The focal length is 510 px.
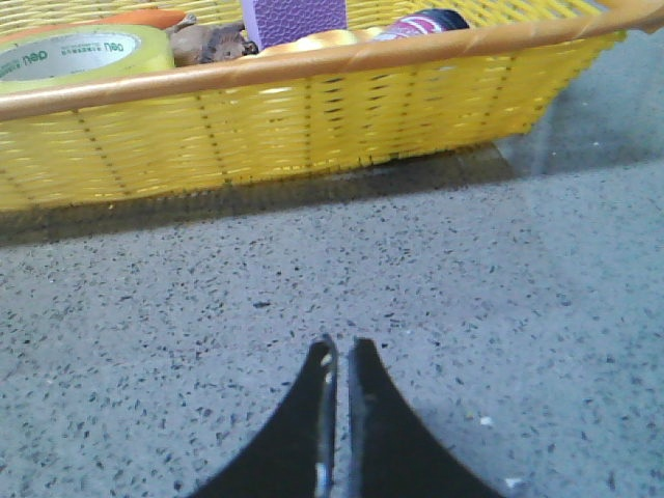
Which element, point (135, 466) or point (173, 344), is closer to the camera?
point (135, 466)

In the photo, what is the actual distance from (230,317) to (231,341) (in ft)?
0.038

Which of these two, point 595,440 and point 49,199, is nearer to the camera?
point 595,440

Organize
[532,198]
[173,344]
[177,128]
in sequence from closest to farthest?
[173,344]
[177,128]
[532,198]

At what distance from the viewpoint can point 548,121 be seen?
0.290m

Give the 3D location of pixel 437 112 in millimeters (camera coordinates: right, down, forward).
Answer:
(44, -54, 219)

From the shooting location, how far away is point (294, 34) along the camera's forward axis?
32.5cm

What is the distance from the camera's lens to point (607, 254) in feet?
0.652

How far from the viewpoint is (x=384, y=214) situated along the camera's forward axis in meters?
0.231

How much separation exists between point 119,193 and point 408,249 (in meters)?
0.135

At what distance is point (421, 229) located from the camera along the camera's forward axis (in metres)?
0.220

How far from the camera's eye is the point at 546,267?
0.640 feet

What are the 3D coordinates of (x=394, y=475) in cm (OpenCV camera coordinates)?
(0.8, 3.1, 6.6)

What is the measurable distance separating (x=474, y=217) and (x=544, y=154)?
6.9 cm

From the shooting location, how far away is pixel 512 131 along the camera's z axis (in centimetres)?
24.4

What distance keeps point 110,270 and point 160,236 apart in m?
0.026

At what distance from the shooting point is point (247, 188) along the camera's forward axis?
0.256 metres

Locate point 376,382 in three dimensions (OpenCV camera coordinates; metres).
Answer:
(0.007, 0.026, 0.092)

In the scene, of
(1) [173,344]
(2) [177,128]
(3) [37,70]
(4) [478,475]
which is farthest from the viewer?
(3) [37,70]

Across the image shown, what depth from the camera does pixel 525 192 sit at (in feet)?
0.774

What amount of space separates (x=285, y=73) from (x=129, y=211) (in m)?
0.114

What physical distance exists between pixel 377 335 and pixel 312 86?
0.312 feet

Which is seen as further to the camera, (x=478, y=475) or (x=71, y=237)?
(x=71, y=237)
